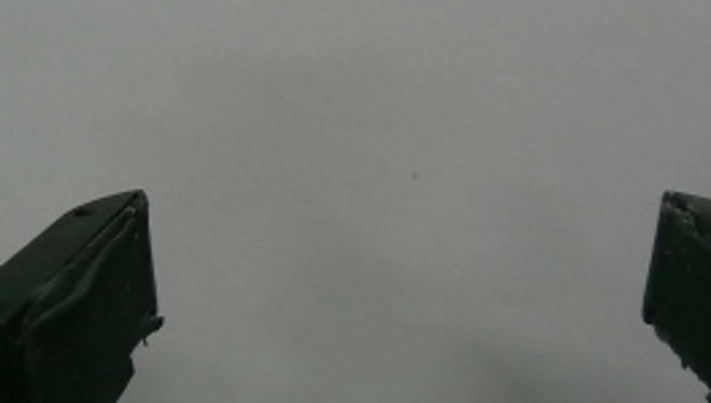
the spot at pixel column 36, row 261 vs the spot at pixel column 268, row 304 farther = The spot at pixel column 268, row 304
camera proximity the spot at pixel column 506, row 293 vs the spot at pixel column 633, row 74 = The spot at pixel column 506, row 293
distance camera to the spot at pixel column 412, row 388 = 130 millimeters
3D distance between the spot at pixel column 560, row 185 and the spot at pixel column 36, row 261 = 126 millimeters
